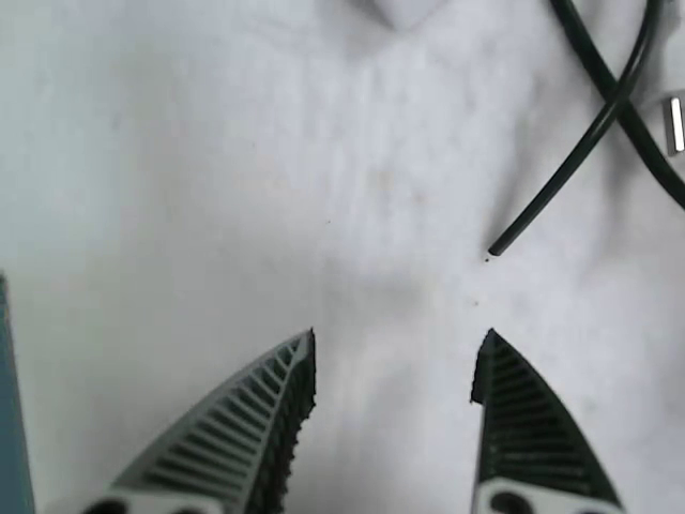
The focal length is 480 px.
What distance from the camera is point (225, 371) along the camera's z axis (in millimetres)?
168

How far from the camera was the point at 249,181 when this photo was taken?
16.5 cm

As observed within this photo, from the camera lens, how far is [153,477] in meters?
0.079

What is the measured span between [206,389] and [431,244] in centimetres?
9.3

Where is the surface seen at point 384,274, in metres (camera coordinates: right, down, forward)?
(0.013, 0.005, 0.154)

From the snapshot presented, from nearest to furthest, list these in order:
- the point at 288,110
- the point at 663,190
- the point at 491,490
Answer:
the point at 491,490, the point at 663,190, the point at 288,110

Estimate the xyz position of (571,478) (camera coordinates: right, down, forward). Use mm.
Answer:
(37, 36, 79)

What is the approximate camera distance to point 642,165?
136mm

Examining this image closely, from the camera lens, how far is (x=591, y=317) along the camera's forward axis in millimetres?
140

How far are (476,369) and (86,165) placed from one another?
6.17 inches

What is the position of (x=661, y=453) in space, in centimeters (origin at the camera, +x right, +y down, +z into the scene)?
(8.9, 5.5, 13.6)

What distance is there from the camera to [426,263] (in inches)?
5.94

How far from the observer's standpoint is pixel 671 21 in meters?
0.126

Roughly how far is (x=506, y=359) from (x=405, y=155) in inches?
2.83

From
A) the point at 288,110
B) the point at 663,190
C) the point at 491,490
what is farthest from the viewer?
the point at 288,110

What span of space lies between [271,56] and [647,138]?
11.6 centimetres

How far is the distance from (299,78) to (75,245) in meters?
0.105

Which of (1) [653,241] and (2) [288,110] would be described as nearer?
(1) [653,241]

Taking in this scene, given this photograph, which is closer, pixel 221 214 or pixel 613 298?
pixel 613 298

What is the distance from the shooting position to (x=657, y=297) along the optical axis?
5.34 inches

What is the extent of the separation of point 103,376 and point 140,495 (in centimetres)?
12.1

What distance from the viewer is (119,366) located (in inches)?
7.04

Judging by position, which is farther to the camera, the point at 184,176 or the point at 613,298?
the point at 184,176
